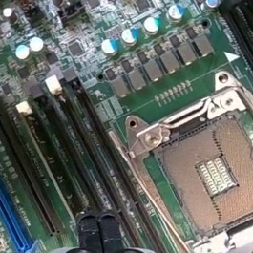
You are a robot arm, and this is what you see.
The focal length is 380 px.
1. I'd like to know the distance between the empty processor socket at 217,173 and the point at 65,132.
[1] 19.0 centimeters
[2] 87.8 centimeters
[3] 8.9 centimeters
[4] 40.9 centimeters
3
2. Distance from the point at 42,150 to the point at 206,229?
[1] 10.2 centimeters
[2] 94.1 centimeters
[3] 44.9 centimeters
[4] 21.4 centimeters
1
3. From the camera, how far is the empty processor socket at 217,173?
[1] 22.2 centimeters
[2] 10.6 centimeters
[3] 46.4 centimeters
1
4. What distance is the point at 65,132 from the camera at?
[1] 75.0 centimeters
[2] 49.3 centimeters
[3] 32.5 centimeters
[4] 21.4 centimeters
4
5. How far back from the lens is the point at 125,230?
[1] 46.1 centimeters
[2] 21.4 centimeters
2
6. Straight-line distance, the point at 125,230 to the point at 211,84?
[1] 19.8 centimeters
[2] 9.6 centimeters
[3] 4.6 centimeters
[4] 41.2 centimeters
2
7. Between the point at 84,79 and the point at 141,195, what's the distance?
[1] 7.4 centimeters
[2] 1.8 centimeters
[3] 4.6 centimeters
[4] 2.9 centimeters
1
